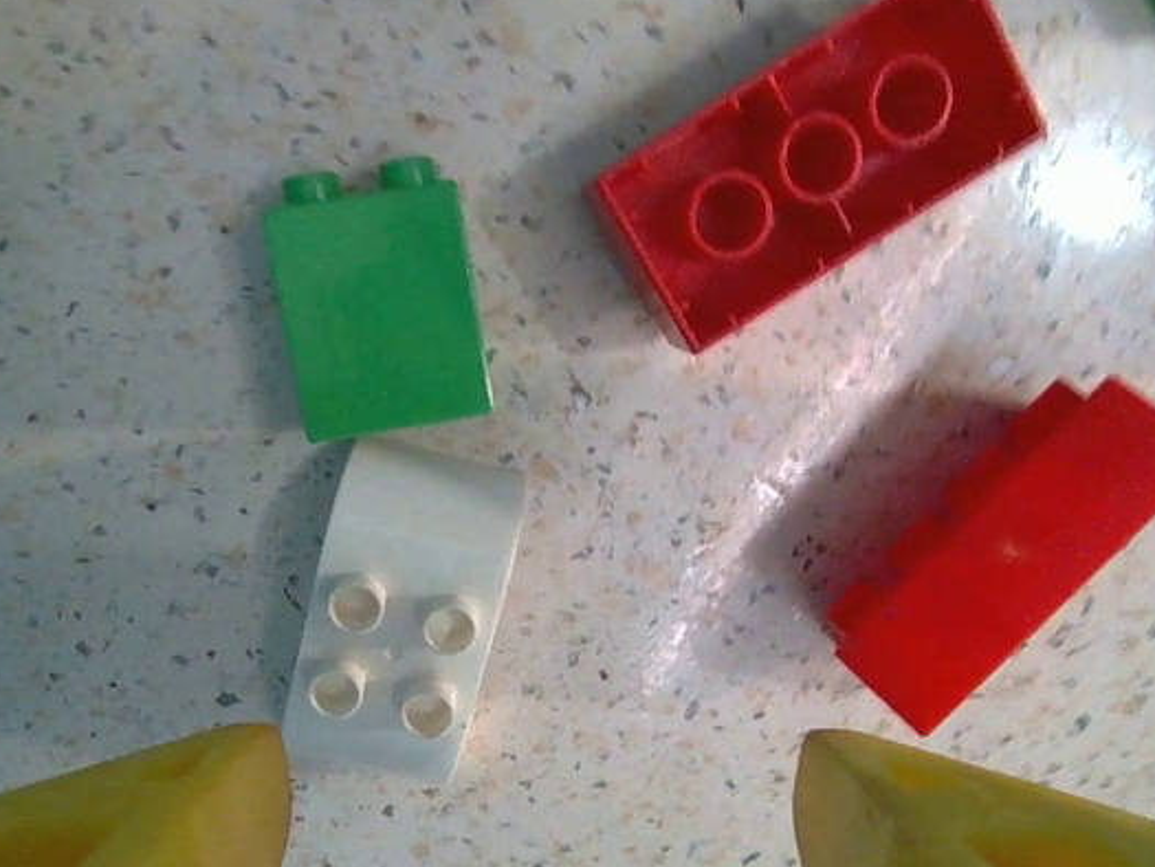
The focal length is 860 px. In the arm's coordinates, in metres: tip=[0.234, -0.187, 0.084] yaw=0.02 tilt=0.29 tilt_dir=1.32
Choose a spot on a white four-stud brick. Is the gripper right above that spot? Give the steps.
White four-stud brick: pixel (401, 617)
Where the gripper would land: (516, 602)
Error right in the picture: about -0.019 m
Error up in the picture: about -0.002 m
Picture right, in the arm's axes = (cos(yaw), sin(yaw)) = (cos(0.02), sin(0.02)) = (1.000, 0.020)
Picture up, in the arm's axes = (-sin(yaw), cos(yaw)) = (-0.020, 1.000)
Move = error right * picture right + error up * picture up = -0.019 * (1.000, 0.020) + (-0.002) * (-0.020, 1.000) = (-0.019, -0.002) m
Target = tip + move = (0.234, -0.187) + (-0.019, -0.002) = (0.215, -0.189) m
Distance to move = sqrt((-0.019)^2 + (-0.002)^2) = 0.019 m
Lined up (within 0.02 m)? 0.019 < 0.02, so yes
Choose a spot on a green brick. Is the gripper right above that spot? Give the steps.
Green brick: pixel (377, 306)
Where the gripper would land: (516, 602)
Error right in the picture: about -0.022 m
Error up in the picture: about 0.049 m
Picture right, in the arm's axes = (cos(yaw), sin(yaw)) = (cos(0.02), sin(0.02)) = (1.000, 0.020)
Picture up, in the arm's axes = (-sin(yaw), cos(yaw)) = (-0.020, 1.000)
Move = error right * picture right + error up * picture up = -0.022 * (1.000, 0.020) + 0.049 * (-0.020, 1.000) = (-0.023, 0.049) m
Target = tip + move = (0.234, -0.187) + (-0.023, 0.049) = (0.211, -0.138) m
Distance to move = sqrt((-0.023)^2 + 0.049^2) = 0.054 m
Lined up (within 0.02 m)? 0.054 >= 0.02, so no
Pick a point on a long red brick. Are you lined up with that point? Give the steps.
Long red brick: pixel (819, 146)
Where the gripper would land: (516, 602)
Error right in the picture: about 0.048 m
Error up in the picture: about 0.075 m
Picture right, in the arm's axes = (cos(yaw), sin(yaw)) = (cos(0.02), sin(0.02)) = (1.000, 0.020)
Picture up, in the arm's axes = (-sin(yaw), cos(yaw)) = (-0.020, 1.000)
Move = error right * picture right + error up * picture up = 0.048 * (1.000, 0.020) + 0.075 * (-0.020, 1.000) = (0.046, 0.076) m
Target = tip + move = (0.234, -0.187) + (0.046, 0.076) = (0.280, -0.111) m
Distance to move = sqrt(0.046^2 + 0.076^2) = 0.089 m
Lined up (within 0.02 m)? 0.089 >= 0.02, so no
